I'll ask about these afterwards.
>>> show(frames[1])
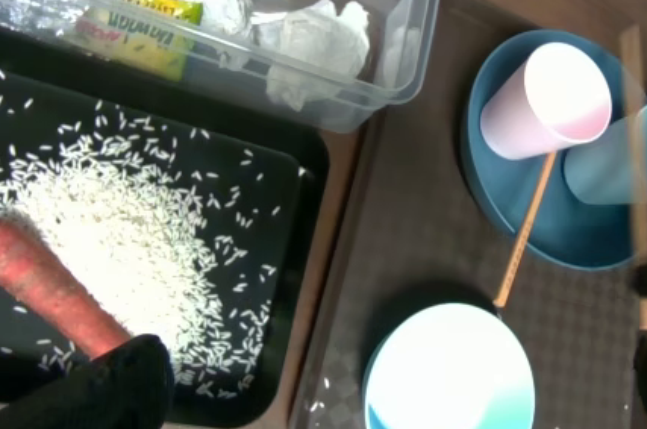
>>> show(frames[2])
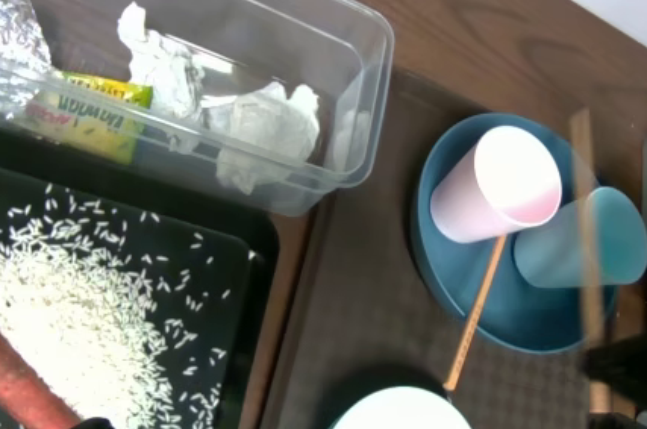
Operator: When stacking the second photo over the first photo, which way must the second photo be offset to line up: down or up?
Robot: Up.
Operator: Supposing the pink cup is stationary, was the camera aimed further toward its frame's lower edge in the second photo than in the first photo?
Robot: No.
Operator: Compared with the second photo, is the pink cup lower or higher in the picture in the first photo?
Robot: Higher.
